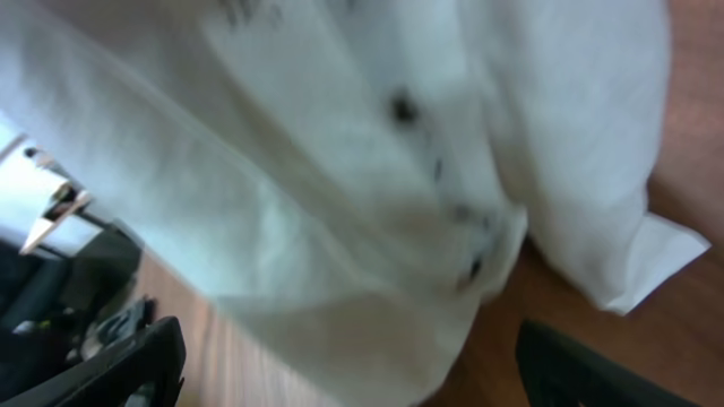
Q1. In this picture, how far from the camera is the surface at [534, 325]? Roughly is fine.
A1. Maybe 9 cm.

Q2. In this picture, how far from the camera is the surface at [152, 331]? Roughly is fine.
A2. Maybe 8 cm.

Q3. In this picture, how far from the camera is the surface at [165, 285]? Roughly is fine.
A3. Maybe 55 cm.

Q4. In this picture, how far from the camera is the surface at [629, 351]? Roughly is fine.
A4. Maybe 21 cm.

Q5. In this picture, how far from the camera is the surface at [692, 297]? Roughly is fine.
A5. Maybe 20 cm.

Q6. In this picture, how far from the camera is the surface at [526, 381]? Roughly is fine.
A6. Maybe 9 cm.

